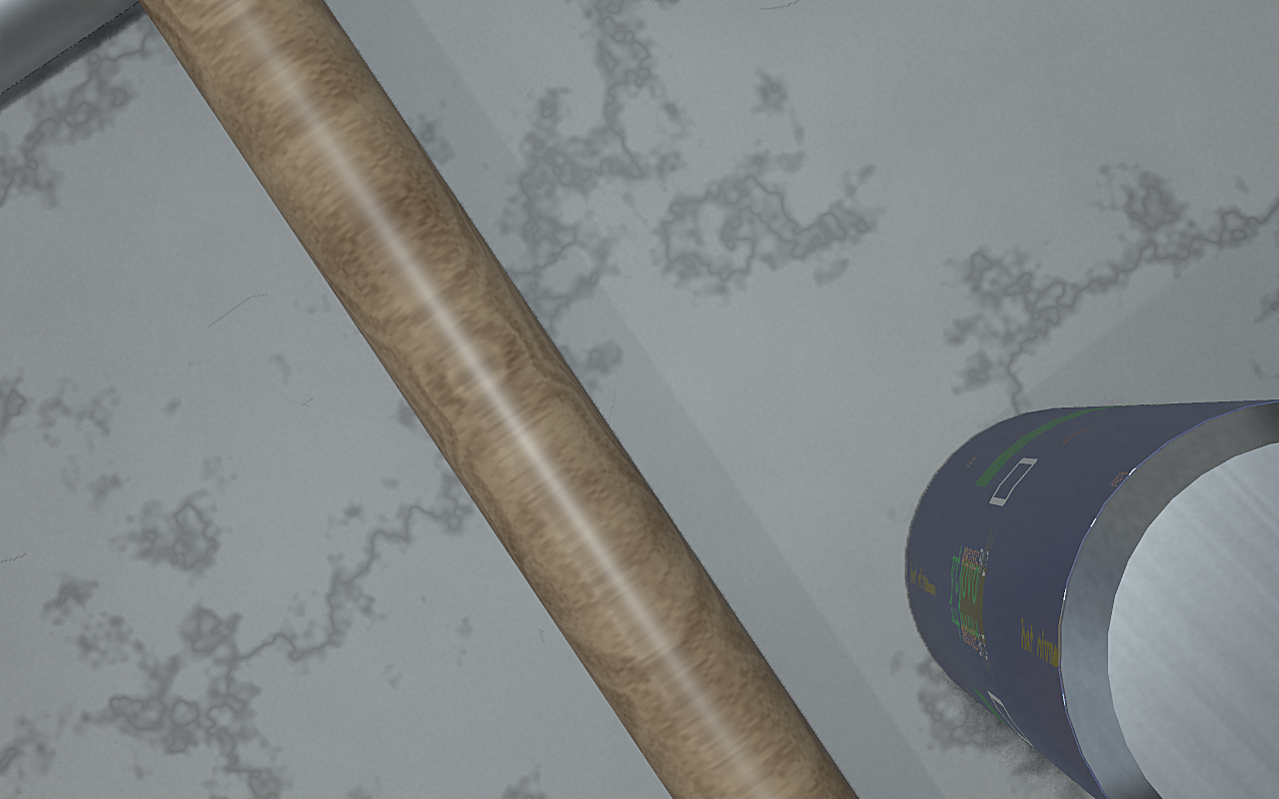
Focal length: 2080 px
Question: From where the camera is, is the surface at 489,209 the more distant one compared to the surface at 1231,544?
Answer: Yes.

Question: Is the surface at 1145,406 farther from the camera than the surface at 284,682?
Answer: No.

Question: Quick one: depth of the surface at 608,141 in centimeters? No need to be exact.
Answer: 35 centimeters.

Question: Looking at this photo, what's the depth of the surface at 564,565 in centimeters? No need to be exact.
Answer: 32 centimeters.

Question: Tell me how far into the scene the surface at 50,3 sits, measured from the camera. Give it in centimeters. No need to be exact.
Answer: 33 centimeters.

